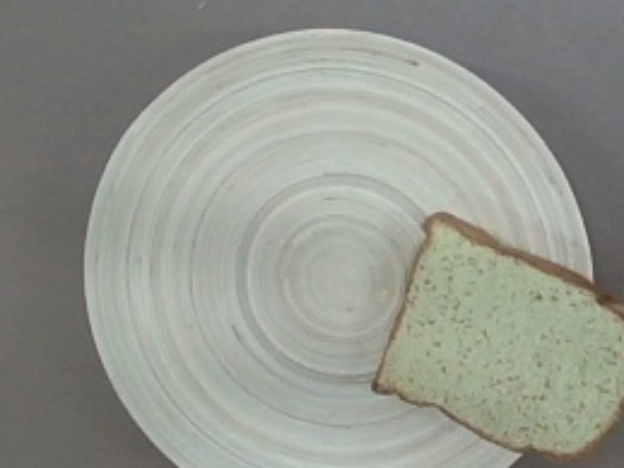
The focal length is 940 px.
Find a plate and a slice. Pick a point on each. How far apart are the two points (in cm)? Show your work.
Plate: at (266, 194), depth ≈ 56.0 cm
Slice: at (507, 343), depth ≈ 53.4 cm
Gap across the image ≈ 16.6 cm
Depth gap = 56.0 - 53.4 = 2.6 cm
Distance = √(gap across the image² + depth gap²) = √(16.6² + 2.6²) = 16.8 cm
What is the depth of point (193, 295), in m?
0.57
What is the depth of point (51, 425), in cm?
61.1
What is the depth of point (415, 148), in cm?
54.3
